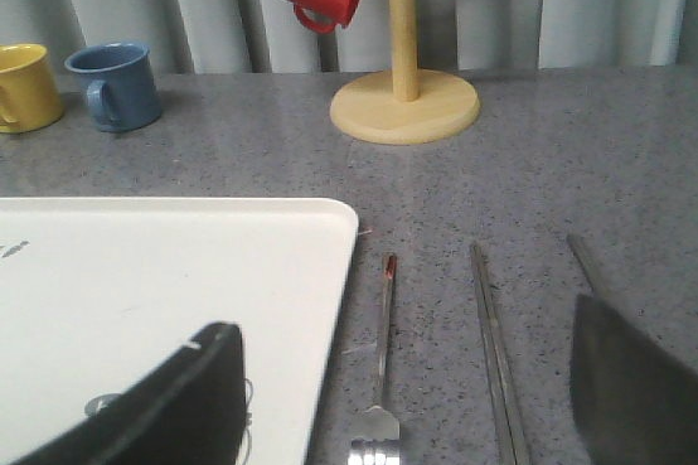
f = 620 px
<question>offset fingertips→the fork, gripper frame, all three axes
a: 2 cm to the left / 15 cm down / 14 cm forward b: 2 cm to the left / 15 cm up / 14 cm forward</question>
<answer>a</answer>
